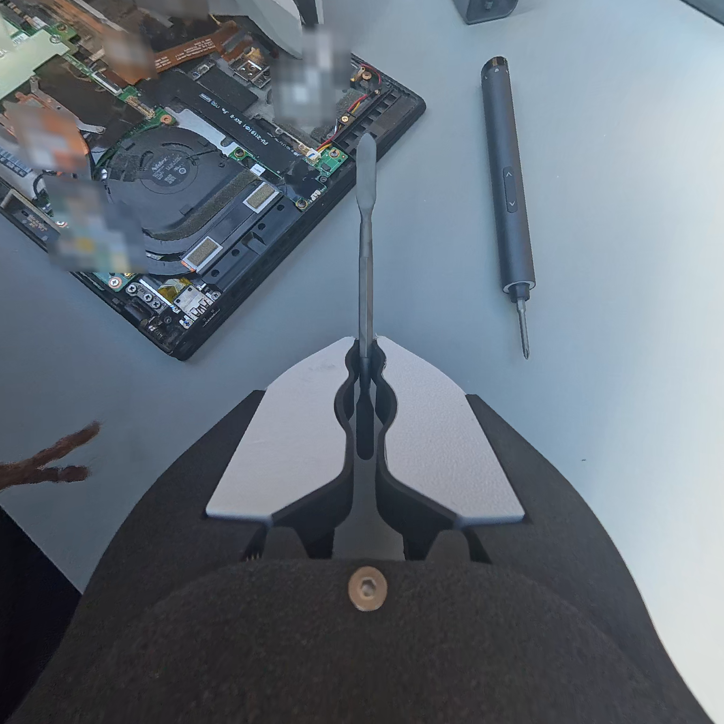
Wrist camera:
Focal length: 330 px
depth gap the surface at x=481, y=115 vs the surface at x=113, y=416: 1.8 inches
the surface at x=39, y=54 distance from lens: 8.0 inches
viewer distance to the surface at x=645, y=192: 7.8 inches
